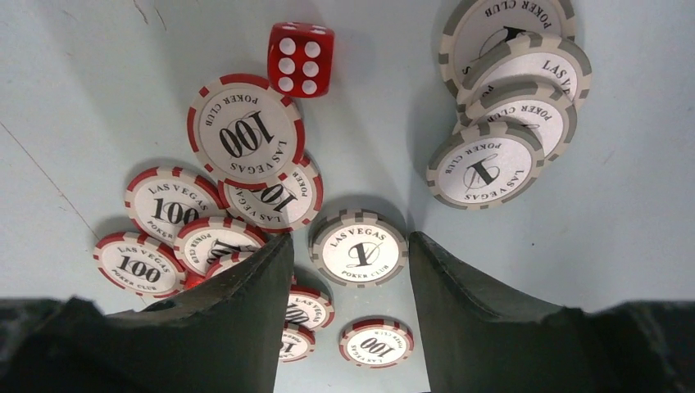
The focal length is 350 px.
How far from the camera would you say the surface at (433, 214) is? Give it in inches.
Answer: The depth is 5.7 in.
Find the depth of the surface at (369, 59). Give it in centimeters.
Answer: About 11.0 cm.
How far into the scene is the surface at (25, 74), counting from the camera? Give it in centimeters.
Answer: Close to 11.3 cm.
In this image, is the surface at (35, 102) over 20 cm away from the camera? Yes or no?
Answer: No.
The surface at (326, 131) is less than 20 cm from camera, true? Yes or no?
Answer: Yes.
